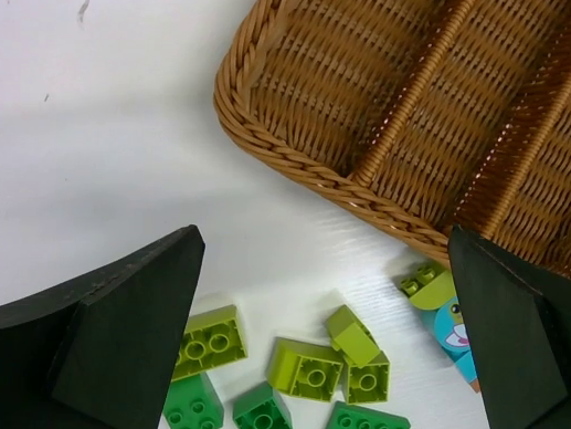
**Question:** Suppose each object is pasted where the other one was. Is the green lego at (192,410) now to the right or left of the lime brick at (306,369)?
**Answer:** Right.

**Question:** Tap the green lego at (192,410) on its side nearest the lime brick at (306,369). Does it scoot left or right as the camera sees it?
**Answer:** Left.

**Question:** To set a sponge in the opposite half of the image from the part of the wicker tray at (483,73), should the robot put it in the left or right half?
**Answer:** Left.

